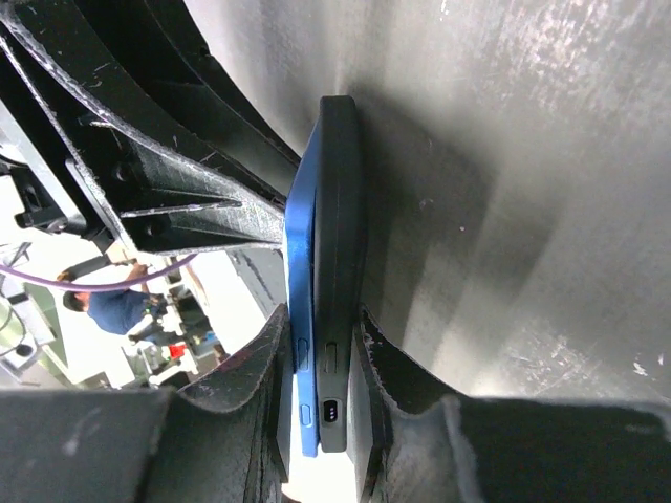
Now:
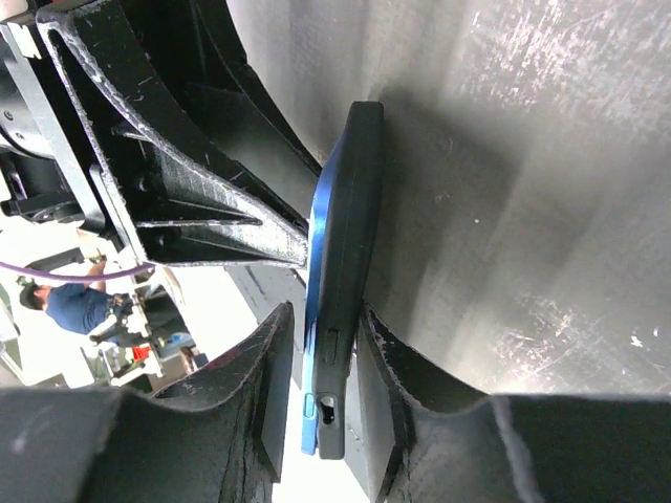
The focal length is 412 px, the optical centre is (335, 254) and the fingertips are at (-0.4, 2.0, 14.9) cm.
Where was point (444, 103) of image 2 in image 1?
[419, 99]
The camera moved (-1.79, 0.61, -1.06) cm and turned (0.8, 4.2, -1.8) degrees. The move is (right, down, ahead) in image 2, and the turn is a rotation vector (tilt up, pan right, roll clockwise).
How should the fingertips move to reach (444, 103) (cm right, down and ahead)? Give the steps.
Same point in image 1: (419, 99)
Lens distortion: small
Corrected for the turn = (419, 99) rotated by (-0.8, -4.2, 1.8) degrees = (392, 110)
Shift in x = 392 - 444 = -52 px
Pixels from centre = 392 - 335 = 57 px
Depth = (focal length * move right - pixels from centre * move ahead) / shift = (412 * (-1.79) - 57 * (-1.06)) / (-52) = (-737.48 - (-60.42)) / (-52) = -677.06 / (-52) = 13.0 cm
Right of the camera = (x - centre x) * depth / focal length = (444 - 335) * 13.0 / 412 = 3.4 cm
Down from the camera = (y - centre y) * depth / focal length = (103 - 254) * 13.0 / 412 = -4.8 cm
Offset = (right, down, depth) - fingertips = (3.4, -4.8, 13.0) - (-0.4, 2.0, 14.9) = (3.8, -6.8, -1.9) cm
Between the fingers? no
